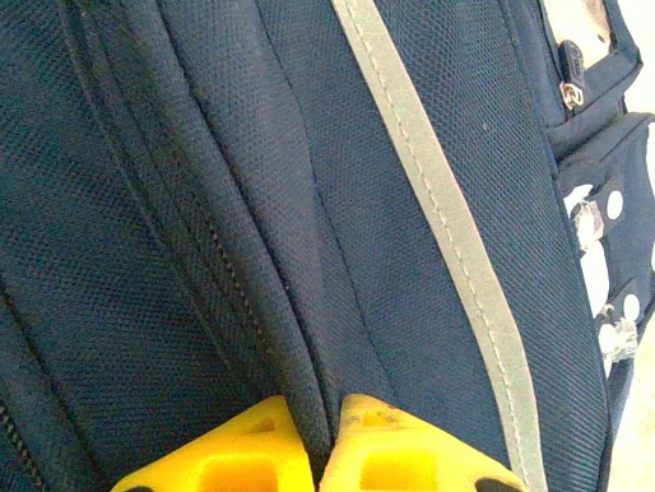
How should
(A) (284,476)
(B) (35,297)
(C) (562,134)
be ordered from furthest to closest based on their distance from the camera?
(C) (562,134)
(B) (35,297)
(A) (284,476)

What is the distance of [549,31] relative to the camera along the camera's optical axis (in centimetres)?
23.7

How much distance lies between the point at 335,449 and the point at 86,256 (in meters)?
0.054

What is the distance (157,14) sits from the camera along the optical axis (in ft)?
0.223

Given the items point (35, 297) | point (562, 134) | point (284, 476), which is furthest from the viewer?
point (562, 134)

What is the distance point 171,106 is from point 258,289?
0.029m

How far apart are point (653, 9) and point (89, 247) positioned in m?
0.651

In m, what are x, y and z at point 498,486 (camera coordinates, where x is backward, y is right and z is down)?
(-0.062, 0.021, 0.029)

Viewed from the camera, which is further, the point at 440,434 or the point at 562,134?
the point at 562,134

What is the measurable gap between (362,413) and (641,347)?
51.1cm

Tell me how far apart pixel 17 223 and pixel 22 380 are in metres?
0.027

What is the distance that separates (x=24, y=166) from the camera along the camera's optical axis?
8.4cm

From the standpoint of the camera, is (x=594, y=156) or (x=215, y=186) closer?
(x=215, y=186)

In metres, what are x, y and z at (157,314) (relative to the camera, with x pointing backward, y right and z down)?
(-0.089, -0.030, 0.012)

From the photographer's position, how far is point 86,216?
0.086m

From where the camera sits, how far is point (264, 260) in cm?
7.4

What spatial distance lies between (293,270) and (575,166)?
19.7 centimetres

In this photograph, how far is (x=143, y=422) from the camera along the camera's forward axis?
0.092 m

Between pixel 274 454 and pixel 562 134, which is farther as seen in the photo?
pixel 562 134

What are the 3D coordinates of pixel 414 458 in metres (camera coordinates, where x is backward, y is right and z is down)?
(-0.071, 0.012, 0.030)

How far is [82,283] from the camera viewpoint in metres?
0.088

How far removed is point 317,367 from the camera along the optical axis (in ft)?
0.256

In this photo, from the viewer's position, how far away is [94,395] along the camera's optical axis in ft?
0.296
